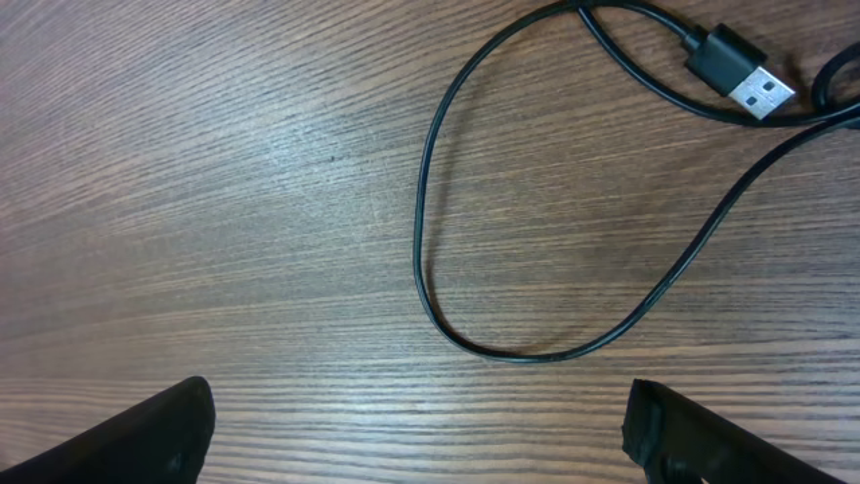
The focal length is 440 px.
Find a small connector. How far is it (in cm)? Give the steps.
Pixel: (727, 59)
Opposite edges: (690, 33), (781, 103)
Span in pixels = sqrt((781 - 690)^2 + (103 - 33)^2) = 115 px
Actual span ≈ 3.4 cm
Distance = focal length * actual span / span in pixels = 440 * 3.4 / 115 = 13.0 cm
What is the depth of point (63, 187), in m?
0.278
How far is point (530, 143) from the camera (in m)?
0.166
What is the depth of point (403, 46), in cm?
17.4
